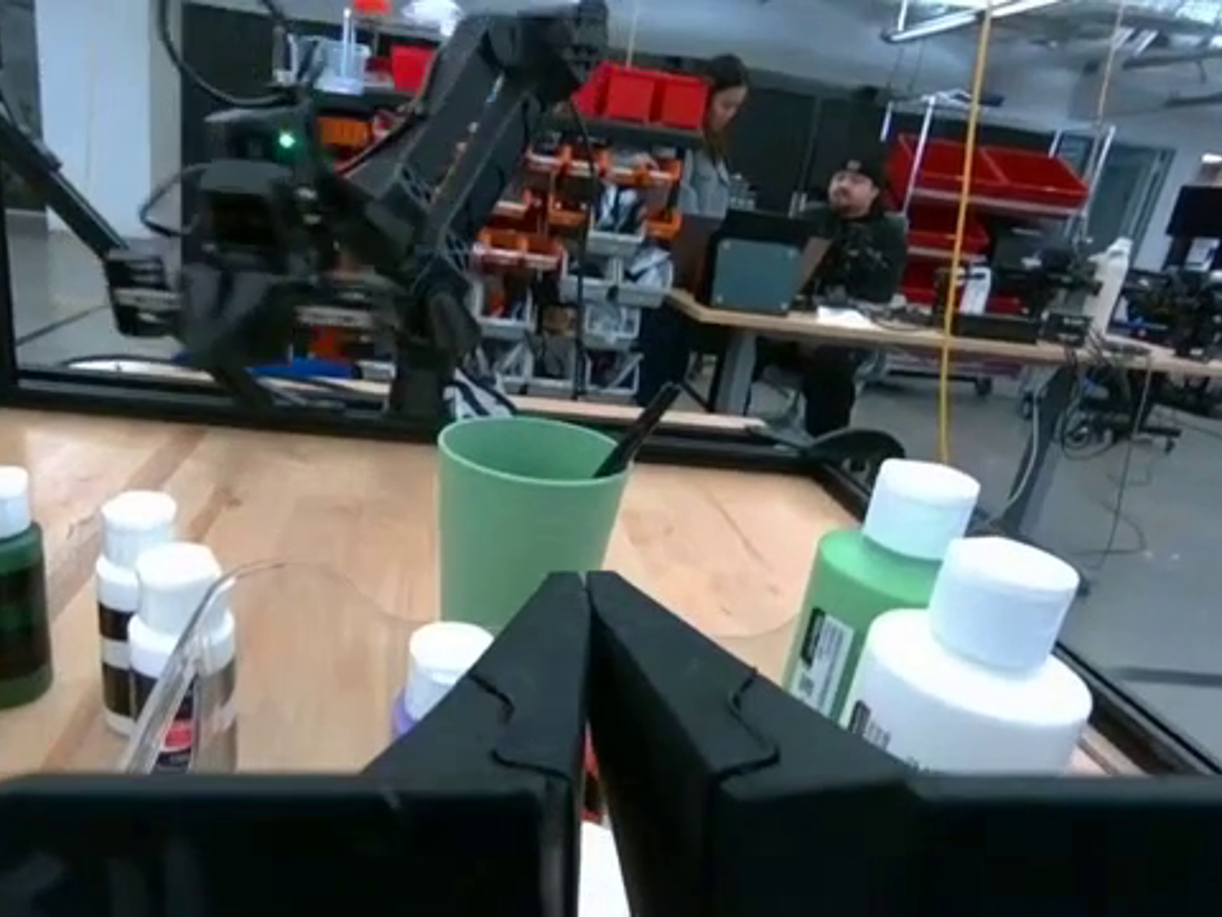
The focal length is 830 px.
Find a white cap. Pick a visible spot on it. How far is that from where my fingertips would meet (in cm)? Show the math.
Where the fingertips would meet: at (583, 605), depth ≈ 10.9 cm
White cap: at (1001, 594), depth ≈ 19.4 cm
Forward = object depth - fingertip depth = 19.4 - 10.9 = 8.5 cm
Right of the fingertips ≈ 10.7 cm
Down from the fingertips ≈ 1.2 cm
Distance = √(forward² + right² + down²) = √(8.5² + 10.7² + 1.2²) = 13.7 cm
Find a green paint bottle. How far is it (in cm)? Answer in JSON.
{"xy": [879, 561], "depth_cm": 24.7}
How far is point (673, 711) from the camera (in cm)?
6.7
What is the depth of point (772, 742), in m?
0.06
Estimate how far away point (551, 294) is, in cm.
223.0
